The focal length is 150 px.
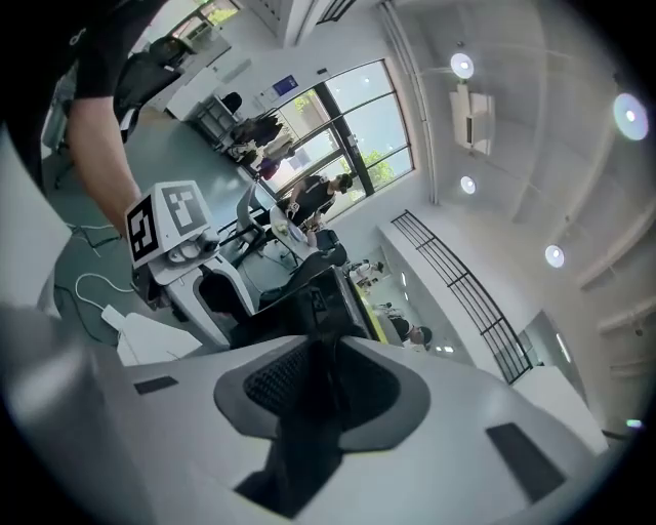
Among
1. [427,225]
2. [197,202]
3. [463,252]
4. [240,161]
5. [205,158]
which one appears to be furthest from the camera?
[427,225]

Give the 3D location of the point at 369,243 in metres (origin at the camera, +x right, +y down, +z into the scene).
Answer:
(1.630, -0.658, 5.764)

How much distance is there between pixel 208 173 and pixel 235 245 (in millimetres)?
1583

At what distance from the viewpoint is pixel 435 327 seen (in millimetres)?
3859

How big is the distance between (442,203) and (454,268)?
2492mm

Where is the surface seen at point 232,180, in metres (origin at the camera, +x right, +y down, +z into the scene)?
(-1.879, -1.587, 2.599)

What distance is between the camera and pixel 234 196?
2.476 meters

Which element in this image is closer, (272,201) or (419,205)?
(272,201)

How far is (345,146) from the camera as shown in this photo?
11.705 feet

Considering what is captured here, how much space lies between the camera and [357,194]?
461.2 centimetres

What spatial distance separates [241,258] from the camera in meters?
1.431

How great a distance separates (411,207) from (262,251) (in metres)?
5.227

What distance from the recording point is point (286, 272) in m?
2.722

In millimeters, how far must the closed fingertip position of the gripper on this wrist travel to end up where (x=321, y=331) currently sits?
5

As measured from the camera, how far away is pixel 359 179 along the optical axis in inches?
169.81

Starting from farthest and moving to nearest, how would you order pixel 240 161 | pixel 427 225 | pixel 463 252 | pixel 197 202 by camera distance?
pixel 427 225, pixel 463 252, pixel 240 161, pixel 197 202

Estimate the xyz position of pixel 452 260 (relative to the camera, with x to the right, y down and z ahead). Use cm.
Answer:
(357.7, 0.6, 369.8)

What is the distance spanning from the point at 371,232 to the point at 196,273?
223.23 inches

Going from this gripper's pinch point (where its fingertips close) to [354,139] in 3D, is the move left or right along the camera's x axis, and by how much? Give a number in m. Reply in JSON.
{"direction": "right", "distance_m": 0.736}

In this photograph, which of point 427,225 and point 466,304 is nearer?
point 466,304

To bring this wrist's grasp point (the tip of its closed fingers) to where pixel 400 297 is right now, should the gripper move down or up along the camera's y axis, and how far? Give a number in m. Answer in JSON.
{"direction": "down", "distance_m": 1.218}

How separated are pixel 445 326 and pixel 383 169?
15.986ft

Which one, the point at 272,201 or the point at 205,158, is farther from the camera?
the point at 272,201

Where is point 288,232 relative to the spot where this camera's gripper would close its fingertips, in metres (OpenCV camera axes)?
(-0.381, -0.343, 1.426)

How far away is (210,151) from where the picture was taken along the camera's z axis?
7.329 feet

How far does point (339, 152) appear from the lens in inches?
146.86

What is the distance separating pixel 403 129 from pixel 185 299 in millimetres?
5673
